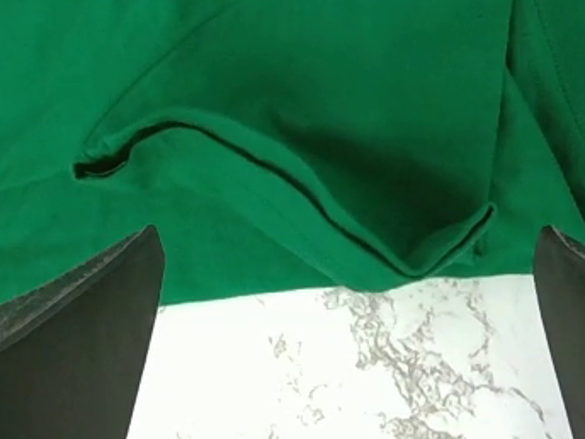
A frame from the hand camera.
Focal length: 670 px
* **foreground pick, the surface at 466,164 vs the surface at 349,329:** The surface at 466,164
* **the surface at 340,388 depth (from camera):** 11 inches
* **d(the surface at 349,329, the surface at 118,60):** 5 inches
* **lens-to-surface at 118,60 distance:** 10 inches
